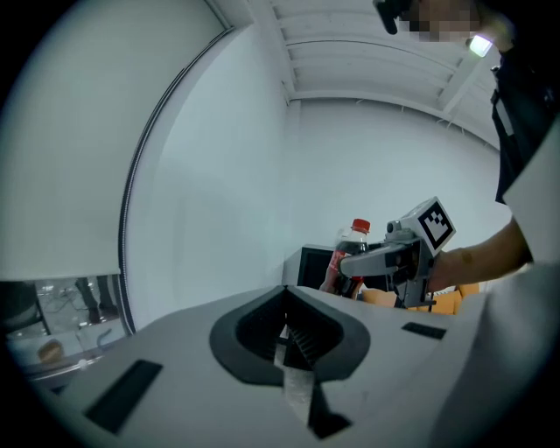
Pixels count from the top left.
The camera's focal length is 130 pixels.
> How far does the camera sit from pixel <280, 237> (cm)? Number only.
123.4
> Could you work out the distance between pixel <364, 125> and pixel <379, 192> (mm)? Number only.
799
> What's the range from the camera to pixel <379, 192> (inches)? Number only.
42.0
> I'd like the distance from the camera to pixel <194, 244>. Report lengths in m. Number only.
0.456
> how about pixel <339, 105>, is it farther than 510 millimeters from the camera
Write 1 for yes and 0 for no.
1
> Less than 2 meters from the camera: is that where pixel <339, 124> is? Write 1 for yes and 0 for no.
1
